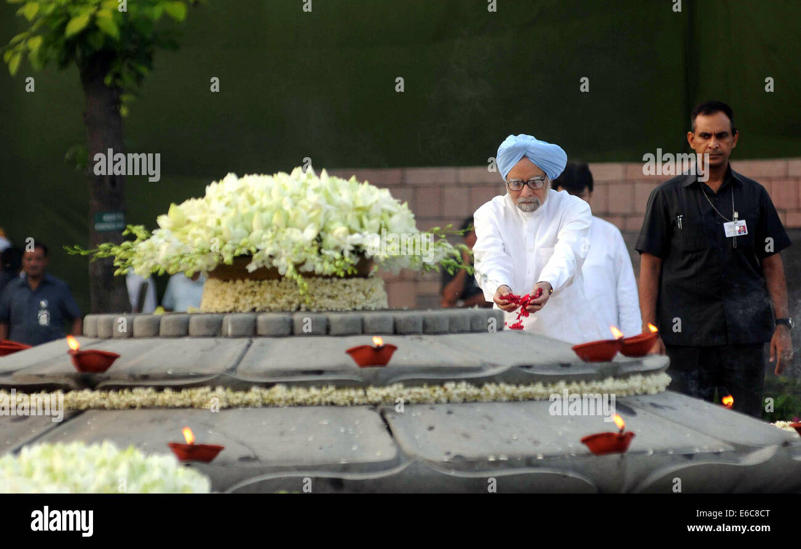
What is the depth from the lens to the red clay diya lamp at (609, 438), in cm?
430.9
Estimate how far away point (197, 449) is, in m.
4.004
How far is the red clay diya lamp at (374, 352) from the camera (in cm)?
486.7
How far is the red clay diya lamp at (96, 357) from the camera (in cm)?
490.2
